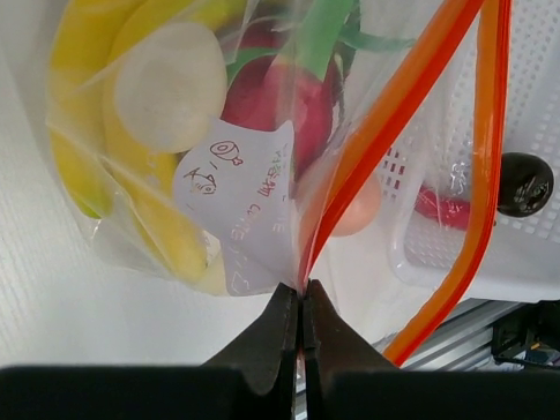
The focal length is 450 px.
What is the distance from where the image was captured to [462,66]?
39.6 centimetres

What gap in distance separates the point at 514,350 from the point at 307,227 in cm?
55.7

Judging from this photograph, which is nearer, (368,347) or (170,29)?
(368,347)

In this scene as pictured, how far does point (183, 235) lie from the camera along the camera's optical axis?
9.97 inches

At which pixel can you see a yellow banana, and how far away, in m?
(87,122), 0.257 m

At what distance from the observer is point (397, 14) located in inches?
13.36

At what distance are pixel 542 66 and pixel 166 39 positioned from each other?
38.0 centimetres

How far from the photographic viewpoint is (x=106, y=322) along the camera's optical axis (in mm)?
328

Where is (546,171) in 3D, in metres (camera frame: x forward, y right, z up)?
(0.411, 0.253, 0.037)

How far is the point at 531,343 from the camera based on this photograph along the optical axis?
0.575 m

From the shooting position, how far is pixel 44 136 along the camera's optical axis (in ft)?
0.914

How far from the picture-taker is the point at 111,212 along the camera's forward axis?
0.916 feet

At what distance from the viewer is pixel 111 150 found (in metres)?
0.253

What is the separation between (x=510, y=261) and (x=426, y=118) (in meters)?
0.158

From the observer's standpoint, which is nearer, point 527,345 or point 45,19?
point 45,19

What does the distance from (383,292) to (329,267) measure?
0.260 ft

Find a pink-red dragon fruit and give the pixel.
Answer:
(284,104)

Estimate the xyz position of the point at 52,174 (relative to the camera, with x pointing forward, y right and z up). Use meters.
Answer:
(0.286, -0.140, 0.021)

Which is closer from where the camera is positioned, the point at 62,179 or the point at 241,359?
the point at 241,359
